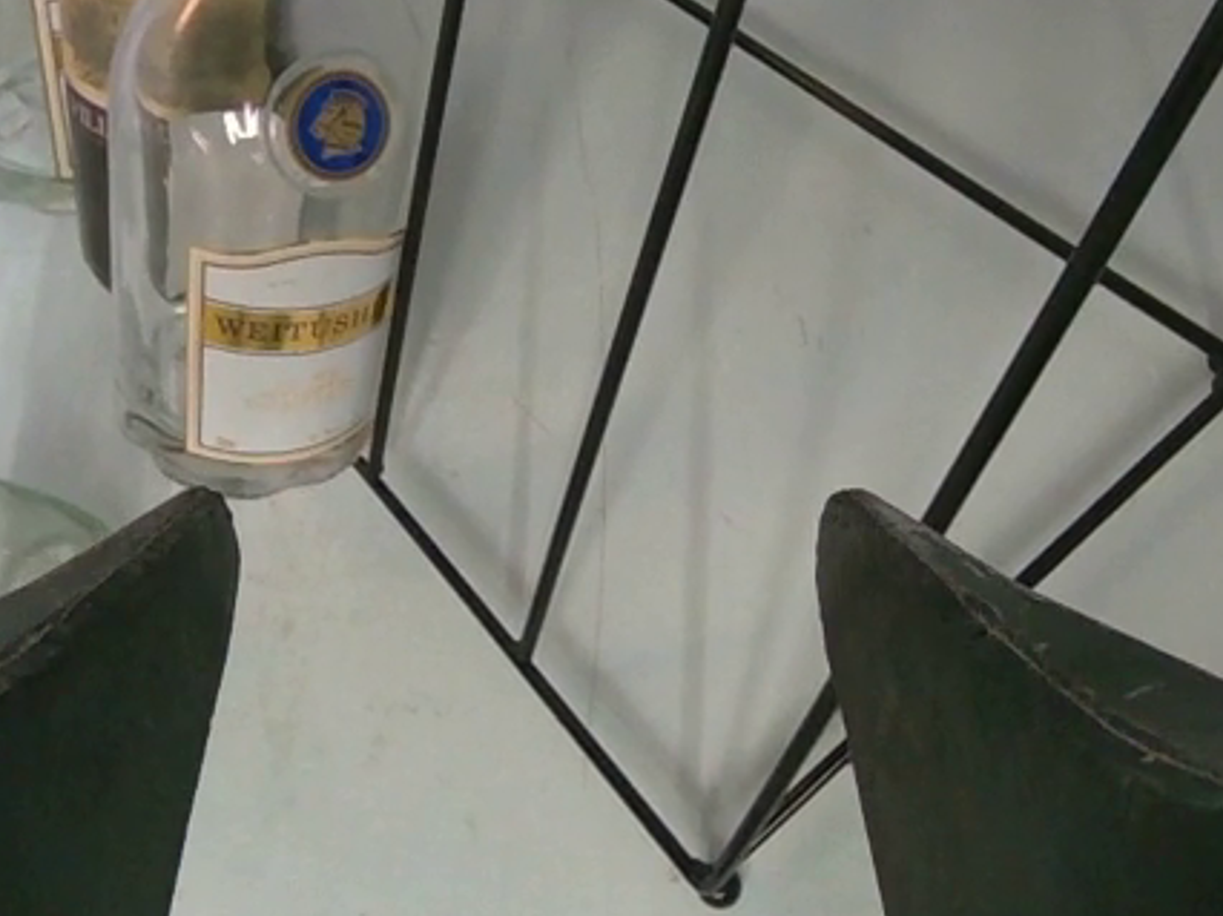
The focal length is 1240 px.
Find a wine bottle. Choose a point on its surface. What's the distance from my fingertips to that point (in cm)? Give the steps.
Where the fingertips would meet: pixel (520, 524), depth ≈ 14.9 cm
Wine bottle: pixel (268, 87), depth ≈ 30.9 cm
Forward = object depth - fingertip depth = 30.9 - 14.9 = 16.0 cm
Right of the fingertips ≈ -6.4 cm
Down from the fingertips ≈ -9.0 cm
Straight-line distance = √(forward² + right² + down²) = √(16.0² + (-6.4)² + (-9.0)²) = 19.4 cm
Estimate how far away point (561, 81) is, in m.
0.457
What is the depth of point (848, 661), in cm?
13.7
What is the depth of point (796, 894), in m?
0.332
